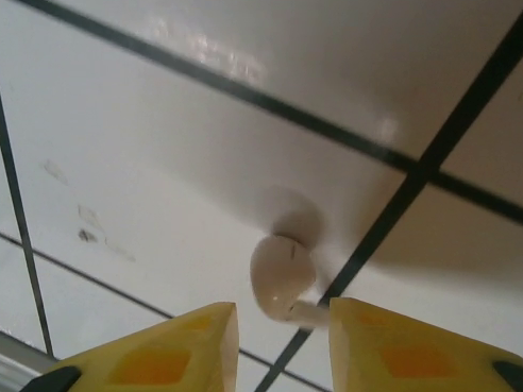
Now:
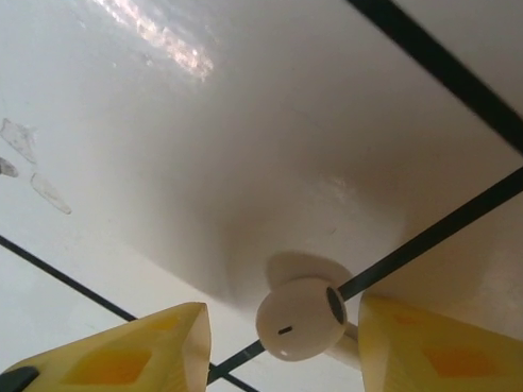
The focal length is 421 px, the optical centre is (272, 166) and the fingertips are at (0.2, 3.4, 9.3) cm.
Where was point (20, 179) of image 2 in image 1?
[99, 242]
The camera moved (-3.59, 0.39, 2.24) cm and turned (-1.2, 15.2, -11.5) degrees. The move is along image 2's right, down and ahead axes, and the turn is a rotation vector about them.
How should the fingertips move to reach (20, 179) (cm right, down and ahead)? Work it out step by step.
Match in image 1: (99, 242)
Lens distortion: small
Corrected for the turn = (99, 242) rotated by (1.2, -15.2, 11.5) degrees = (-64, 191)
Parallax in x = -64 − 20 = -84 px
Pixels from centre = -64 − 272 = -336 px
Depth = (focal length × move right − pixels from centre × move ahead) / parallax = (421 × (-3.59) − (-336) × 2.24) / (-84) = (-1511.39 − (-752.64)) / (-84) = -758.75 / (-84) = 9.0 cm
Right of the camera = (x − centre x) × depth / focal length = (20 − 272) × 9.0 / 421 = -5.4 cm
Down from the camera = (y − centre y) × depth / focal length = (179 − 166) × 9.0 / 421 = 0.3 cm
Offset = (right, down, depth) − fingertips = (-5.4, 0.3, 9.0) − (0.2, 3.4, 9.3) = (-5.6, -3.1, -0.3) cm
Between the fingers? no
